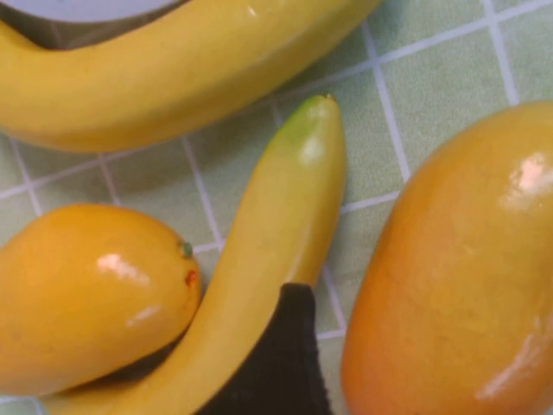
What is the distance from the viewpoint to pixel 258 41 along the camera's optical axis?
163 mm

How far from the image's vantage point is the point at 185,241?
0.214 m

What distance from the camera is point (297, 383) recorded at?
0.075 meters

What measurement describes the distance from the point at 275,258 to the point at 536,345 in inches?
3.25

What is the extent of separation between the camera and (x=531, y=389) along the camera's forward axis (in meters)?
0.148

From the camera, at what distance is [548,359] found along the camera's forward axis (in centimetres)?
14.4

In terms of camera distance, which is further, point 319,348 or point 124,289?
point 319,348

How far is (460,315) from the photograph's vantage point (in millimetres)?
147

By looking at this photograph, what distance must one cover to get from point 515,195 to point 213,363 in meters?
0.118

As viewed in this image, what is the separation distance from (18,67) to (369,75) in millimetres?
131

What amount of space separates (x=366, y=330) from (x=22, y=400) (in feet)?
0.660

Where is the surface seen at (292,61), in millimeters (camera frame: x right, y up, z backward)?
(6, 48, -165)

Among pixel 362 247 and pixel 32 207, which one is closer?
pixel 362 247

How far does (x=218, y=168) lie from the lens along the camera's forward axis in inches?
8.46

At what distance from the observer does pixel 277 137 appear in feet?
0.604

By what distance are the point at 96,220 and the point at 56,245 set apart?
0.054ft

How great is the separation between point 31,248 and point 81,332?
36 mm

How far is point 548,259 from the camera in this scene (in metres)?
0.141

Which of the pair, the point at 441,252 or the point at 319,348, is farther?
the point at 319,348

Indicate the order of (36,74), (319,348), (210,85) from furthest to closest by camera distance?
1. (319,348)
2. (36,74)
3. (210,85)

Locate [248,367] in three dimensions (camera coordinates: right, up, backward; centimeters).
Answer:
(-0.4, -2.2, -7.6)

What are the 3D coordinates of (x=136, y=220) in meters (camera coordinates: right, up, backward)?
(-0.053, -0.002, -0.202)

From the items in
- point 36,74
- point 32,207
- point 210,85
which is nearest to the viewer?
point 210,85
